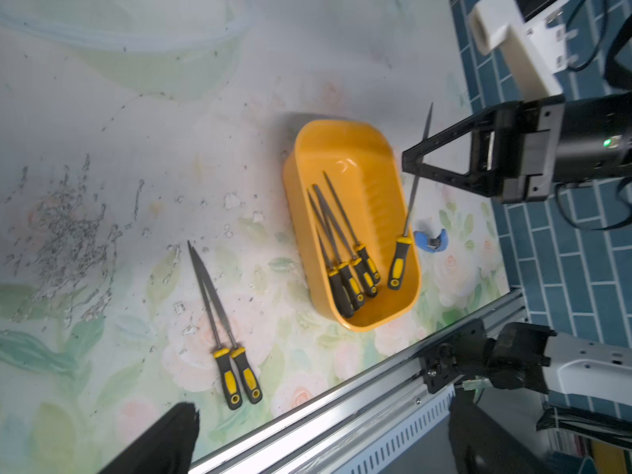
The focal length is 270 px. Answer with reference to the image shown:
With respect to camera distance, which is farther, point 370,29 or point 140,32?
point 370,29

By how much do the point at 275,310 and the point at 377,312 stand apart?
135mm

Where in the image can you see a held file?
(410,205)

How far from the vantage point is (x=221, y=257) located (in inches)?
11.89

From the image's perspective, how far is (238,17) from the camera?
358 mm

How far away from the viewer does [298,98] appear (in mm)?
386

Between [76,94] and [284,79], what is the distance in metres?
0.230

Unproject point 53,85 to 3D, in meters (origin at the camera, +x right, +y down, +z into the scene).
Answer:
(-0.236, -0.128, 0.253)

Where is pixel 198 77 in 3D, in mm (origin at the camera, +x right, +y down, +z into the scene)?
(-136, -172, 320)

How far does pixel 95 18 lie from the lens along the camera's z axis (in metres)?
0.277

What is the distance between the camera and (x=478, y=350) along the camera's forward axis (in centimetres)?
42.4

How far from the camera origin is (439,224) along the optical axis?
0.514 metres

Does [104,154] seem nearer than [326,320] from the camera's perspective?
Yes

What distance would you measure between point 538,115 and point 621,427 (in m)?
0.753

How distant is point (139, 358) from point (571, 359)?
0.505 meters

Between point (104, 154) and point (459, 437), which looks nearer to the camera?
point (459, 437)

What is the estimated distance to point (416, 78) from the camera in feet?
1.768

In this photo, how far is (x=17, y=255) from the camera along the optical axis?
223 mm
